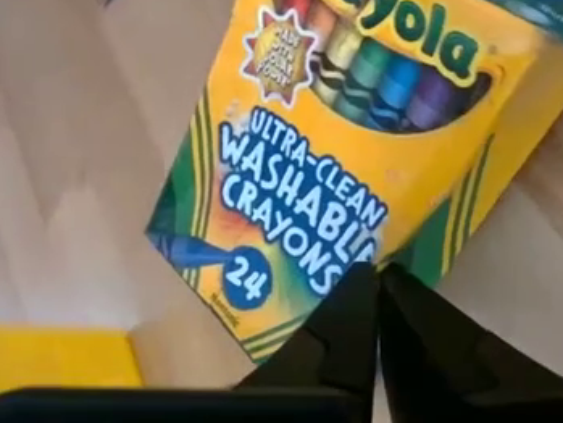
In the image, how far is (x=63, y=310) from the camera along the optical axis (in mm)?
256

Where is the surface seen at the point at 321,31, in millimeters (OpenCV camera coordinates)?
(9, -38, 109)

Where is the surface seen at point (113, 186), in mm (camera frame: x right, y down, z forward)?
(-70, -11, 225)

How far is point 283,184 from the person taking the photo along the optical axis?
120mm

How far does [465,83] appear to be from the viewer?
9.0cm

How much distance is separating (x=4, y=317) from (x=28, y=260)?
0.046 metres

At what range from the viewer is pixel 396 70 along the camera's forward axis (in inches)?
3.87

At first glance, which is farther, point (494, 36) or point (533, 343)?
point (533, 343)

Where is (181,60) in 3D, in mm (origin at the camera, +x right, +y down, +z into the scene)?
(-36, -56, 194)

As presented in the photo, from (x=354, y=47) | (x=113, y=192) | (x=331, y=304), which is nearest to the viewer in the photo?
(x=331, y=304)

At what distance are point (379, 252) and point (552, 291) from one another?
0.039 metres

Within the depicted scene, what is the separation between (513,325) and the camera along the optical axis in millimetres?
114

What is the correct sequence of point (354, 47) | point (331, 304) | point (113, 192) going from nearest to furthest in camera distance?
point (331, 304) → point (354, 47) → point (113, 192)

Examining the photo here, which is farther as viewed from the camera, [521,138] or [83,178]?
[83,178]

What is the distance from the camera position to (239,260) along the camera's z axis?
13.1cm

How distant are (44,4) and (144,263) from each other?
154 millimetres

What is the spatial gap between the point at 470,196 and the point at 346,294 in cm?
3.5

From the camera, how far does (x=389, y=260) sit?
0.347 feet

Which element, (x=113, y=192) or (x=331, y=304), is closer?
(x=331, y=304)

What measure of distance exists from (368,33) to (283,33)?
0.022 metres

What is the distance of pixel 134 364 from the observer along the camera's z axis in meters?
0.209

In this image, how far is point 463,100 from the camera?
0.091 m

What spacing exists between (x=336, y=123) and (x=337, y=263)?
30 mm
